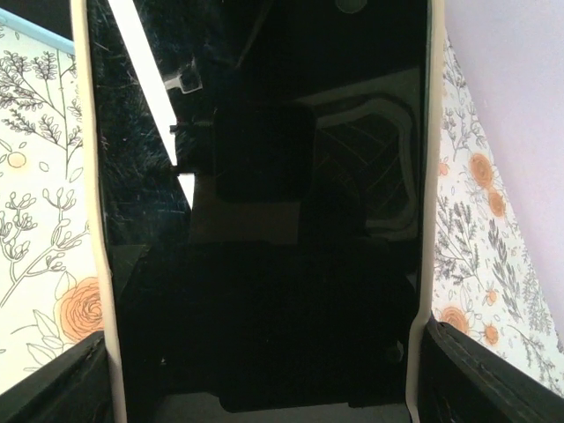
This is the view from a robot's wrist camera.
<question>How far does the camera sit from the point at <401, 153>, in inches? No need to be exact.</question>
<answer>It's 3 in away.</answer>
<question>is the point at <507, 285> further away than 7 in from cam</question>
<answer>yes</answer>
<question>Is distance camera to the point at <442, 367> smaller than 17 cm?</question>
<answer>yes</answer>
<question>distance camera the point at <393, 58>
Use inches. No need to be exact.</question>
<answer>I'd say 3 in.</answer>
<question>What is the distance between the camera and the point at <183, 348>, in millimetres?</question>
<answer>The point at <183, 348> sits about 80 mm away.</answer>
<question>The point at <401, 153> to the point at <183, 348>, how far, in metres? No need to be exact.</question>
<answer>About 0.06 m.</answer>
